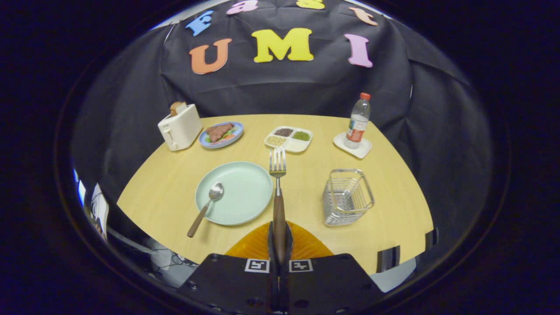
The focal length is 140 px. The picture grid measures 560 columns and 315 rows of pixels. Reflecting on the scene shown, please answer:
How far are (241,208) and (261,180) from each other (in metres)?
0.100

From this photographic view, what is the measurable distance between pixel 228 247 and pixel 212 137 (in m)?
0.506

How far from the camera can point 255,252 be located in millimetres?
76

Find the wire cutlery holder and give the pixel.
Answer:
(347, 197)

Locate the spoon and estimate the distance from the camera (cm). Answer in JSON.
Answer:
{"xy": [209, 202], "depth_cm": 29.5}

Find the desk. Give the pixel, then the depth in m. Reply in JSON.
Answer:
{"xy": [306, 183], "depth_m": 0.369}

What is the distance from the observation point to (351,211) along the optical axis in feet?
0.650

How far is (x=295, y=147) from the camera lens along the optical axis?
0.482 meters

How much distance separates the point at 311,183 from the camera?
36.7cm

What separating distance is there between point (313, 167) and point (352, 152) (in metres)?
0.167

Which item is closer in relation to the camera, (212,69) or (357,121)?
(357,121)

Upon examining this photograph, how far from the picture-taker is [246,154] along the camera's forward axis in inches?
19.25

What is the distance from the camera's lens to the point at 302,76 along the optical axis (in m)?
0.742

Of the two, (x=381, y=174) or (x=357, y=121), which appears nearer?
(x=381, y=174)

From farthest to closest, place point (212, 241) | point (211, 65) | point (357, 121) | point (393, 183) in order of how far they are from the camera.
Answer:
1. point (211, 65)
2. point (357, 121)
3. point (393, 183)
4. point (212, 241)

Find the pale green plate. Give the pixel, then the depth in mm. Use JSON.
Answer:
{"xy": [245, 192], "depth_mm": 343}

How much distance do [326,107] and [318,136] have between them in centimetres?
44.4

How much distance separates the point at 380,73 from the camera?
587 mm

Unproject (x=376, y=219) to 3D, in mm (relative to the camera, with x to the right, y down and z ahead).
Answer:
(217, 161, 249)

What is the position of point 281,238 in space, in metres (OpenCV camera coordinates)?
(-0.002, 0.076, 0.101)

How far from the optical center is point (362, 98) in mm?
354

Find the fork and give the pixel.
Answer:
(278, 175)
